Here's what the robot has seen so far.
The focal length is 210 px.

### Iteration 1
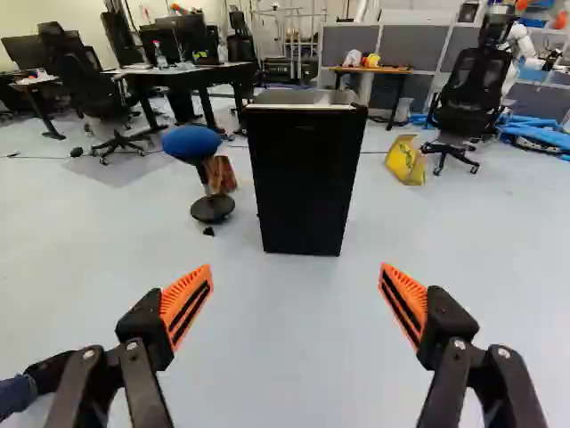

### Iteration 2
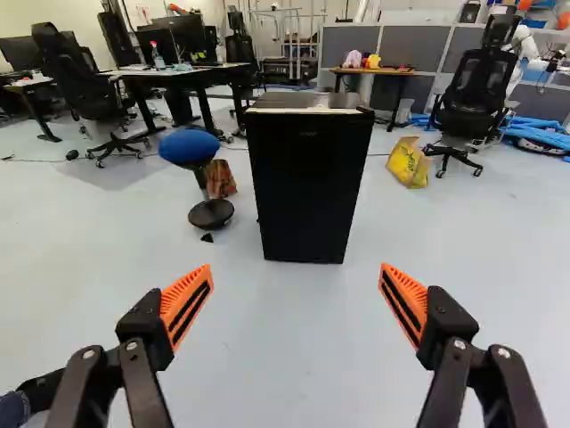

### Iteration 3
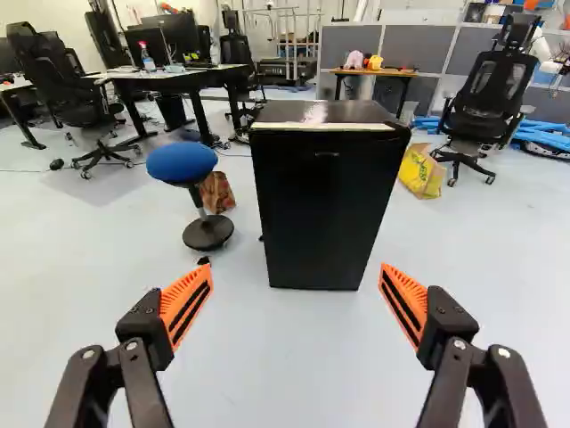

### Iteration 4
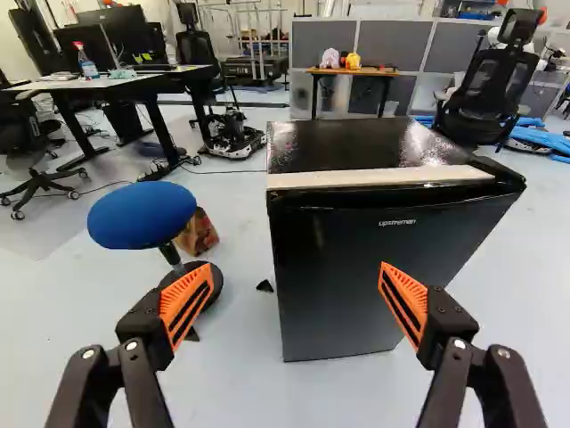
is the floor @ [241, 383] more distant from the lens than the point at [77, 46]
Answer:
nope
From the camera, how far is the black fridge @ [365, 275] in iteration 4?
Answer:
0.49 metres
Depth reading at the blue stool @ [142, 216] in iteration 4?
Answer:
0.61 metres
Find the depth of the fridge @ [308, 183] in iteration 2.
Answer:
0.88 metres
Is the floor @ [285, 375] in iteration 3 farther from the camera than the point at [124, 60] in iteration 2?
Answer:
nope
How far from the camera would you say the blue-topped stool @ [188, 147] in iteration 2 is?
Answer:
1.06 metres
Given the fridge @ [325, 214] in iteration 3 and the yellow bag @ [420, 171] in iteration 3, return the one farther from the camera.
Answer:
the yellow bag
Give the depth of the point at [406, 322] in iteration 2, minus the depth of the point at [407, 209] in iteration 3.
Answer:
-1.44 metres
